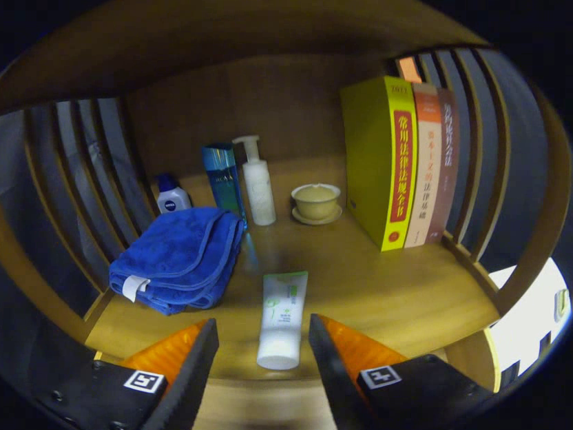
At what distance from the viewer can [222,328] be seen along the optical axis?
225 millimetres

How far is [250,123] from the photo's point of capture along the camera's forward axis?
37.6 centimetres

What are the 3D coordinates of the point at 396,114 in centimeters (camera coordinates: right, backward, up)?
(13.1, -21.8, 13.8)

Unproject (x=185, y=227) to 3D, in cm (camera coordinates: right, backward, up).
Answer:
(-15.2, -31.6, -1.9)

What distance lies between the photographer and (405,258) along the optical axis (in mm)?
302

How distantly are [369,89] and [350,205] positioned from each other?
25.7 cm

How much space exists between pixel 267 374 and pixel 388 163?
0.305 m

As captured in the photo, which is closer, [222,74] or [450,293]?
[450,293]

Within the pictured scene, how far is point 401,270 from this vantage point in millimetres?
282

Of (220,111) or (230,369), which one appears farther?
(220,111)

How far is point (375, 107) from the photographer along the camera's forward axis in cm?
24.6

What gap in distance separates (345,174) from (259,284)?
0.935 feet

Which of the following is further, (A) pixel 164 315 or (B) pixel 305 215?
(B) pixel 305 215

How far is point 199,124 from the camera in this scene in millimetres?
371

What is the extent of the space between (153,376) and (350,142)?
1.371 feet

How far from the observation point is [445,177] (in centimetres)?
25.0

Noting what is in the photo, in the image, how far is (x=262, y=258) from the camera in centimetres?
34.8

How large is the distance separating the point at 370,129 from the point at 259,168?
0.204 meters

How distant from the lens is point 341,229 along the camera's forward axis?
400mm

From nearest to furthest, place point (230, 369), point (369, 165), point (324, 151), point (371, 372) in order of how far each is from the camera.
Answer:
point (371, 372)
point (230, 369)
point (369, 165)
point (324, 151)

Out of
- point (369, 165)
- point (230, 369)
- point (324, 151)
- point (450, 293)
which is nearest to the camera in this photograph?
point (230, 369)

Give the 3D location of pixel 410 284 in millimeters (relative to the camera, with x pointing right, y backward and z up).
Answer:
(168, -254, -100)

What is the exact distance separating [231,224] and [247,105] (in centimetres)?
24.6
